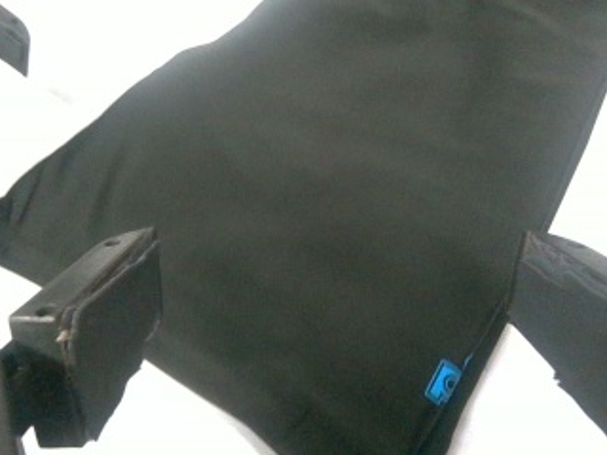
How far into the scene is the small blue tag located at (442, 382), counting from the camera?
The depth of the small blue tag located at (442, 382) is 4.9 in.
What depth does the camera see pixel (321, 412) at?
The range from the camera to pixel (321, 412) is 4.9 in.
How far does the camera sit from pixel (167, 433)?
From where the picture was taken, pixel (167, 433) is about 5.2 in away.
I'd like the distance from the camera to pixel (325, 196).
The picture puts pixel (325, 196) at a depth of 6.4 in.
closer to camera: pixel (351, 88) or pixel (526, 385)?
Between pixel (526, 385) and pixel (351, 88), the nearer to the camera turns out to be pixel (526, 385).
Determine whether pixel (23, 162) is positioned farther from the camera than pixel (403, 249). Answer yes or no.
Yes.
